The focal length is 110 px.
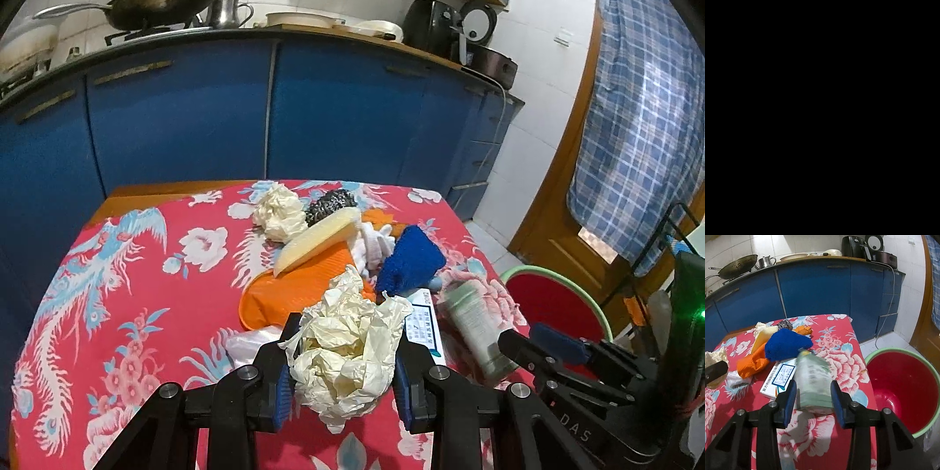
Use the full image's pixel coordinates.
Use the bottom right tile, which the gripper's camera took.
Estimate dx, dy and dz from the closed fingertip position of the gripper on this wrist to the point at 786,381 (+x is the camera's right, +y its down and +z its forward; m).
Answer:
(-0.049, 0.009, 0.045)

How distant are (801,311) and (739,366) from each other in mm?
544

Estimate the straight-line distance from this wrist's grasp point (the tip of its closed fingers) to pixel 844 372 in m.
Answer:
0.091

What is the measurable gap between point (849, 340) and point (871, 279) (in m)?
0.752

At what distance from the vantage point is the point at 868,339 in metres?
1.107

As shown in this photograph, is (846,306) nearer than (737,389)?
No

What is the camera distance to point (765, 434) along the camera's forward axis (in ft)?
0.143

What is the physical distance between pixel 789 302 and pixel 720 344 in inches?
17.18

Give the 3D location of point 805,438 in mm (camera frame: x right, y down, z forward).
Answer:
(-22, 122, 122)

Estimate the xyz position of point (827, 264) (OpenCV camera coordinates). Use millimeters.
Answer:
(40, -520, 504)

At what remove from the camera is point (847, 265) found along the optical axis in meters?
0.550

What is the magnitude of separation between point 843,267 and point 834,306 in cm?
28.8

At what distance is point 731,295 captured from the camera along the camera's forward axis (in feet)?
1.240

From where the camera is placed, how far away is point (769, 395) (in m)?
0.156

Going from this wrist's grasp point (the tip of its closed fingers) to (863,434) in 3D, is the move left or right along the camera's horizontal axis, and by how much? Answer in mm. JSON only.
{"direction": "right", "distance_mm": 34}

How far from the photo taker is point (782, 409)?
71mm

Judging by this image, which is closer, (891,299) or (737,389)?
(737,389)

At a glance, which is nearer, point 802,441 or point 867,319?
point 802,441

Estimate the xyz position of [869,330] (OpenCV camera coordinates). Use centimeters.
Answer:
(47.4, -22.3, 102.8)

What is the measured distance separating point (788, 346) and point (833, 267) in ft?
2.041

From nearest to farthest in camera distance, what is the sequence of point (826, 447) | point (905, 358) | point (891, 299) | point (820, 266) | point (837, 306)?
point (826, 447) → point (905, 358) → point (820, 266) → point (837, 306) → point (891, 299)

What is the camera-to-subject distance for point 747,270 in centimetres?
48.2

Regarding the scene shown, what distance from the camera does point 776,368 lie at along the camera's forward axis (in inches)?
7.75

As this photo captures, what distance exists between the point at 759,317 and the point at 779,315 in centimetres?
12.0

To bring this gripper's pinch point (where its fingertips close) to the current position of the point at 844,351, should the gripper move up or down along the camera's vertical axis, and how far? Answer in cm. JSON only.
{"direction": "up", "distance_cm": 4.2}

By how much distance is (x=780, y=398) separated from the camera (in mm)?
84

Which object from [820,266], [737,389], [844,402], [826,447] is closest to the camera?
[844,402]
